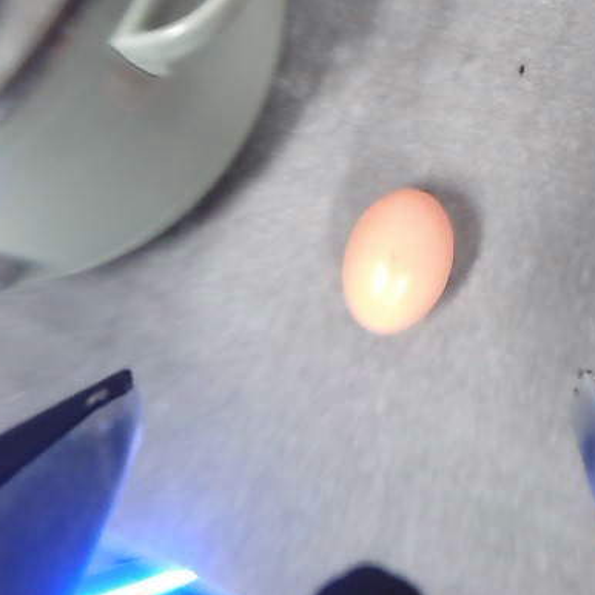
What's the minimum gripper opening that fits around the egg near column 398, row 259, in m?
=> 0.043 meters
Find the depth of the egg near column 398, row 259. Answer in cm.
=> 26.7 centimeters
